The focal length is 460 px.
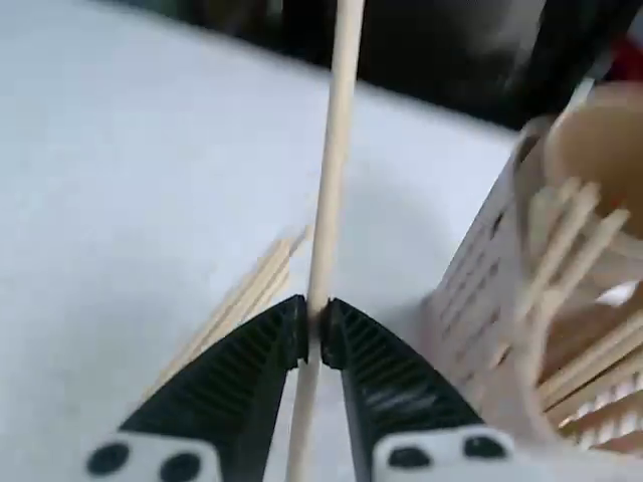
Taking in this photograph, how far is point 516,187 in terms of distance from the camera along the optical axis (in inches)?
7.49

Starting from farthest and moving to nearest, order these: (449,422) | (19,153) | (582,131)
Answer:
(19,153) > (582,131) > (449,422)

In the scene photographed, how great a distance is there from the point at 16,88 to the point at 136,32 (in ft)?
0.43

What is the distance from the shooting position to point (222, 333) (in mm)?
322

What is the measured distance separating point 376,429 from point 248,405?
2.5 centimetres

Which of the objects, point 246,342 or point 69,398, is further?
point 69,398

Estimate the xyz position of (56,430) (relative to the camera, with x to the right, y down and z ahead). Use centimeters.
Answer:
(-16.0, 12.0, 28.2)

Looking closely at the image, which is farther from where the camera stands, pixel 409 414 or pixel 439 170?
pixel 439 170

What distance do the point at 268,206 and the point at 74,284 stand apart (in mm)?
156

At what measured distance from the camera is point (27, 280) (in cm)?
33.3

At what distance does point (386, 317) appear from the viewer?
1.105ft

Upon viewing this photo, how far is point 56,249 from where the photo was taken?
34.8 centimetres

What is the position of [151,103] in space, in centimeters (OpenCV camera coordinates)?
(-15.7, -12.5, 43.5)

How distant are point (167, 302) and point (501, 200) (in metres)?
0.24

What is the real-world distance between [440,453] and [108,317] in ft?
0.98

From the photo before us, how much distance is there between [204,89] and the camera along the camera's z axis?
448mm

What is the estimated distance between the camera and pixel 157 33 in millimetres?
490

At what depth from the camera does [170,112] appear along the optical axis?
430mm

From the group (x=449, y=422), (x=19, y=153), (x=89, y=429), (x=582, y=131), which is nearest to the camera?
(x=449, y=422)

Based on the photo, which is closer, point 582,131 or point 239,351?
point 239,351

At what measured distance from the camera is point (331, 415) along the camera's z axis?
29.9 cm

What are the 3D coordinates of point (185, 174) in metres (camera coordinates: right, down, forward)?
(-0.112, -0.053, 0.393)

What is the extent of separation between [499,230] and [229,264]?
210 millimetres
